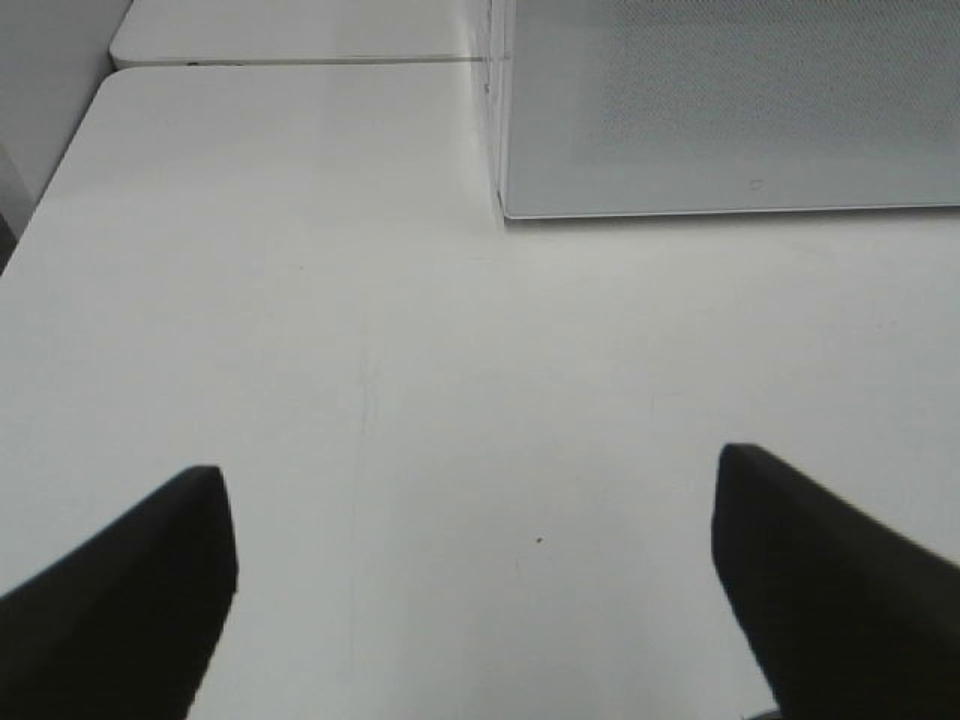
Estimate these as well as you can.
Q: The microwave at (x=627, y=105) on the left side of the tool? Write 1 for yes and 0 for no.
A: 0
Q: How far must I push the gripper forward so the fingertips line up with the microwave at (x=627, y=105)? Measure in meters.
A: About 0.389 m
